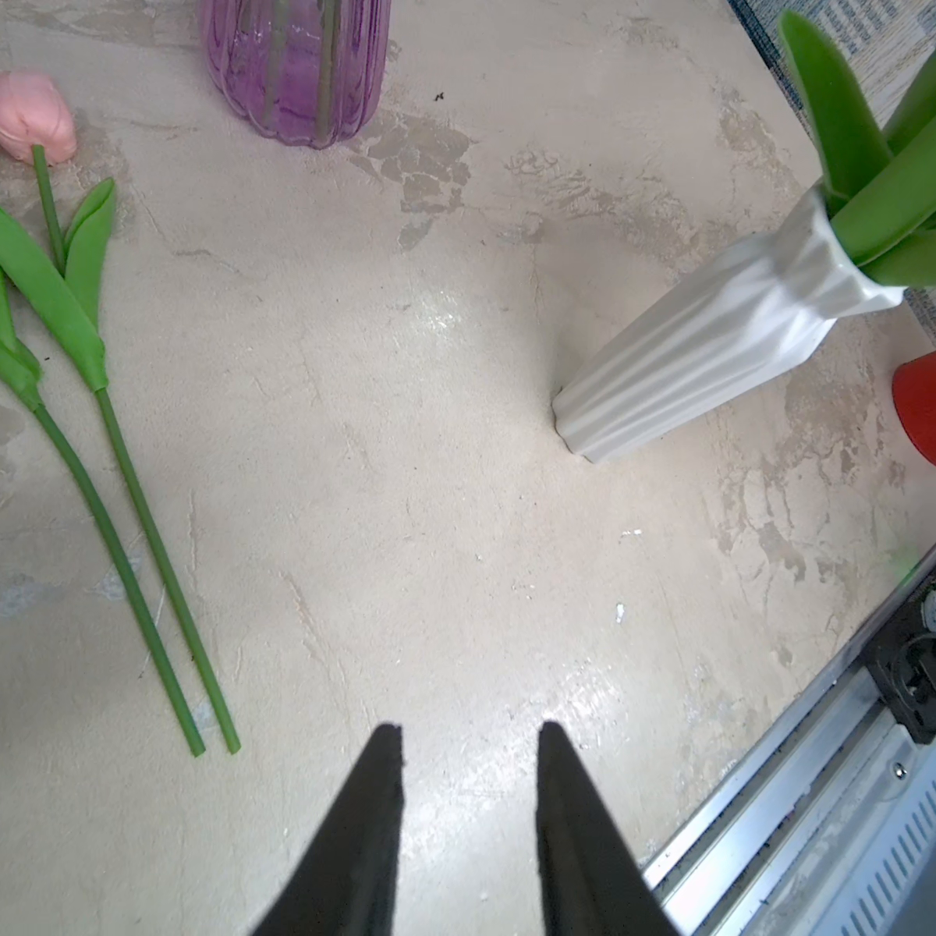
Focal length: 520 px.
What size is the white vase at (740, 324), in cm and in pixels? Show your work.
Real size: about 17.6 cm
Endpoints: (566, 443), (845, 253)
Size in the image = sqrt((845 - 566)^2 + (443 - 253)^2) = 338 px
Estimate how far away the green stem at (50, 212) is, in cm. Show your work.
Real size: about 6.3 cm
Endpoints: (36, 144), (63, 272)
Size in the image = sqrt((63 - 36)^2 + (272 - 144)^2) = 131 px
Distance = focal length * real size / size in the image = 520 * 6.3 / 131 = 25.0 cm
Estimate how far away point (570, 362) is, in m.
0.37
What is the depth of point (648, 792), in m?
0.29
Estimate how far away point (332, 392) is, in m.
0.30
